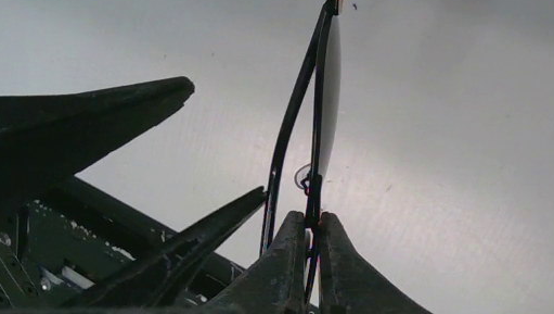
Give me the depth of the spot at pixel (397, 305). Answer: 0.074 m
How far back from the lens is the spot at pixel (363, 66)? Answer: 0.256 m
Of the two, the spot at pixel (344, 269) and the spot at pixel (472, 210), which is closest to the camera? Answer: The spot at pixel (344, 269)
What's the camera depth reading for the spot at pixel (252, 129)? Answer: 0.300 m
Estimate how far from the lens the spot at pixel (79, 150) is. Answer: 0.145 m
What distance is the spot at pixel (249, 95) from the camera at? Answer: 0.294 m
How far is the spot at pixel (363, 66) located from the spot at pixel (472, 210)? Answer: 0.099 m
